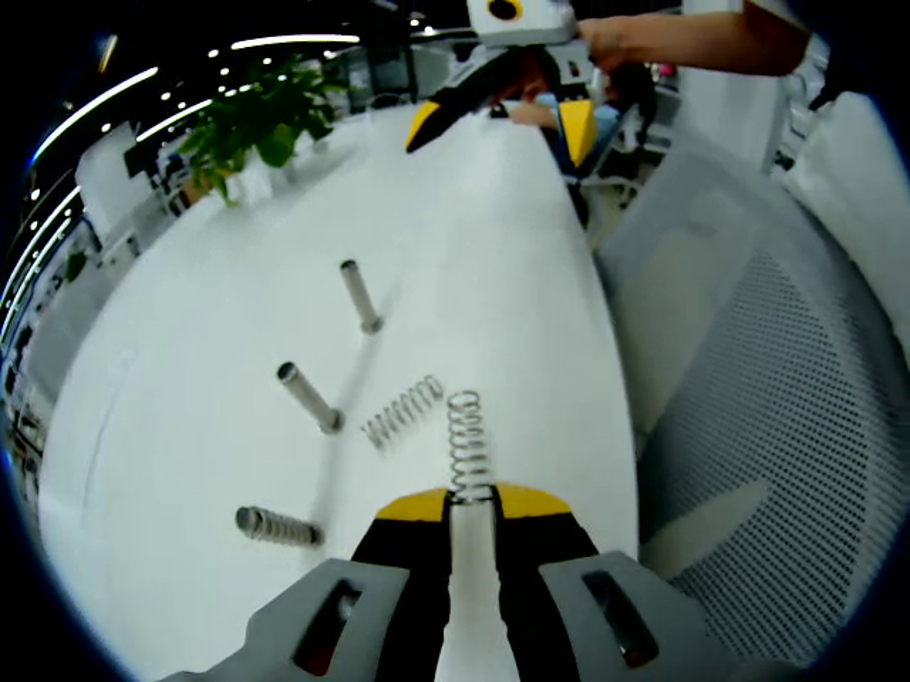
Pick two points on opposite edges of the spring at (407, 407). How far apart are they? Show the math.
True span ≈ 5.4 cm
Endpoints: (370, 439), (438, 382)
Span in pixels = √((438 − 370)² + (439 − 382)²) = 89 px
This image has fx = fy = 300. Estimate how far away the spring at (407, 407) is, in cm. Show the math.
Depth = focal length × true span ÷ span in pixels = 300 × 5.4 ÷ 89 = 18.2 cm
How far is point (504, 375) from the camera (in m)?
0.189
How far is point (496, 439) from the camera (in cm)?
16.3
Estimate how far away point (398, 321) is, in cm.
22.2
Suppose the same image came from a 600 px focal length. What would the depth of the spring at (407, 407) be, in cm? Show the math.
Depth = focal length × true span ÷ span in pixels = 600 × 5.4 ÷ 89 = 36.4 cm
